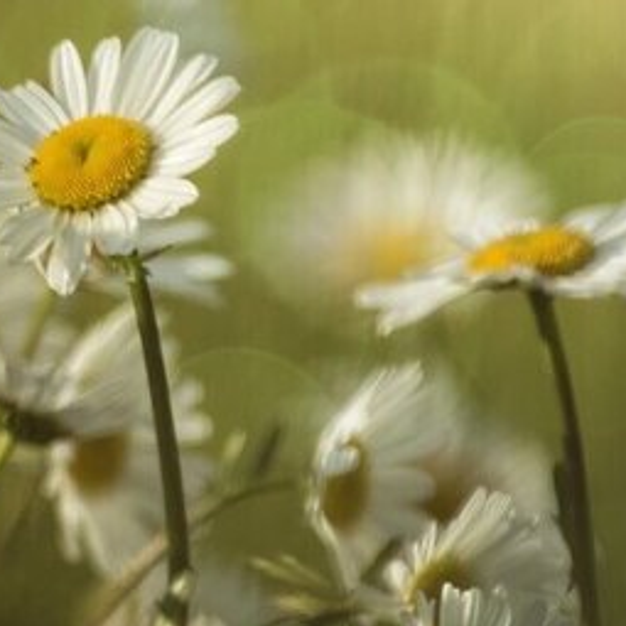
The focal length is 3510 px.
Query: what is distance of pixel <131, 55> to the camera
I need it in centimeters. Answer in JSON.
Result: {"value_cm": 44.7}
Query: What's the camera's distance to the white daisy flower at <92, 150> in centimeters? Answer in JSON.
Result: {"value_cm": 44.2}
Query: Find the distance between the yellow pollen disc at <89, 163> and the camera. I need it in centimeters. Answer in JSON.
Result: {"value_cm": 43.9}
Query: From the yellow pollen disc at <89, 163>, how far is the white daisy flower at <92, 150> in centimeters? Answer in JSON.
Result: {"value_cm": 0.3}
Query: Find the depth of pixel <141, 484>. I need it in centimeters. Answer in JSON.
Result: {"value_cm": 49.4}
